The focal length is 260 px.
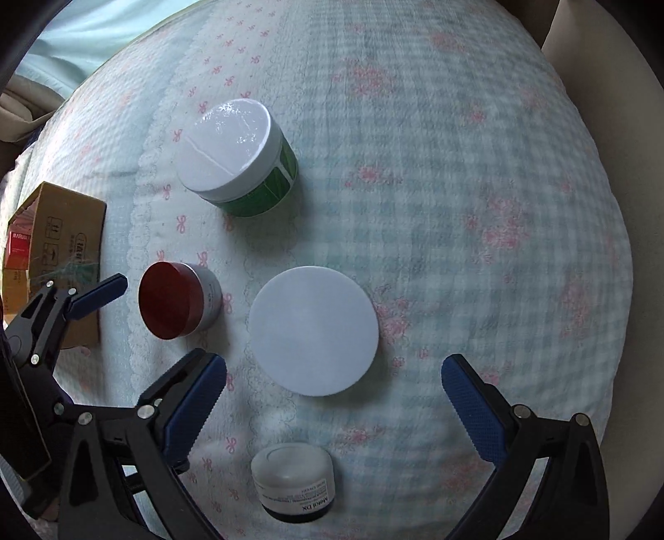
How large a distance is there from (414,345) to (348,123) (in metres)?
0.16

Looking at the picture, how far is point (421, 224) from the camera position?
153 millimetres

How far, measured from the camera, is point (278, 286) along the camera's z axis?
0.13 metres

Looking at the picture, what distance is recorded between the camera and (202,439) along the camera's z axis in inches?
6.82

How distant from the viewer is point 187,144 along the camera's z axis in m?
0.12

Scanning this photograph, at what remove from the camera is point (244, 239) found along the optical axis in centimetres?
17.2

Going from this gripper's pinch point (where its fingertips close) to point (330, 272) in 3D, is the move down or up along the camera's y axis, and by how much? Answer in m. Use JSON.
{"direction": "up", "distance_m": 0.043}

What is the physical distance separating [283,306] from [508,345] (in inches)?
5.88

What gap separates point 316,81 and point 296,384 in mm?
230

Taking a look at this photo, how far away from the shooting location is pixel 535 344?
0.450 ft

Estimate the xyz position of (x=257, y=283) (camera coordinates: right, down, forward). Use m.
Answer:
(-0.052, -0.001, 0.170)

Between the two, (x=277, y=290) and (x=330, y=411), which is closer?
(x=277, y=290)

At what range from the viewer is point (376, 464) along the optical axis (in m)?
0.15

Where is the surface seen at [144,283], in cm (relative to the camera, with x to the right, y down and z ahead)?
(-13.2, -0.1, 14.3)

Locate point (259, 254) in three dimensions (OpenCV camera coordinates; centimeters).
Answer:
(-5.0, -2.1, 17.0)

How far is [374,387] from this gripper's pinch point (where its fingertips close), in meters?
0.05

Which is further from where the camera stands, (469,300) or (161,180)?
(161,180)

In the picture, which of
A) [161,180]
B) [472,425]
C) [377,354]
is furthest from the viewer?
[161,180]

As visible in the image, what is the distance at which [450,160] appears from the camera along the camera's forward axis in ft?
0.49

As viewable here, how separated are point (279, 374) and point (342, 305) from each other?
5.0cm

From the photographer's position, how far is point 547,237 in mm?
137

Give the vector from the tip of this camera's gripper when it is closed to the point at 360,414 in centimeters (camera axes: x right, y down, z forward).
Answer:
(1.7, 5.1, 2.7)

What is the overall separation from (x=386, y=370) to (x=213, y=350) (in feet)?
0.42

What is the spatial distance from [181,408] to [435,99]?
0.812 ft

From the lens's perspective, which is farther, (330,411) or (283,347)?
(330,411)

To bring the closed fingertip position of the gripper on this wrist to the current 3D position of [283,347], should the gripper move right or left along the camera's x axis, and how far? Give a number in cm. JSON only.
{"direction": "left", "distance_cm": 2.7}

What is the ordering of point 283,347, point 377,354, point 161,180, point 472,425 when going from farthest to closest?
point 161,180
point 377,354
point 283,347
point 472,425
